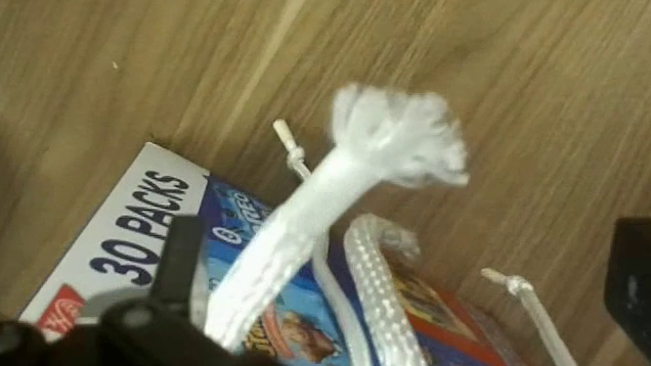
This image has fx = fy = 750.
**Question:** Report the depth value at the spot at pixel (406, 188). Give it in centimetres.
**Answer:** Roughly 45 centimetres from the viewpoint.

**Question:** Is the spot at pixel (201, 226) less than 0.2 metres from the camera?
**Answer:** yes

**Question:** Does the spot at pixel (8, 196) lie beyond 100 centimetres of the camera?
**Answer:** no

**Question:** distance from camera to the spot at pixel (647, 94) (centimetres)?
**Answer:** Maybe 44 centimetres.

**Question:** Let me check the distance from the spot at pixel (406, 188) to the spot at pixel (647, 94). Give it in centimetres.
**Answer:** About 15 centimetres, straight-line.

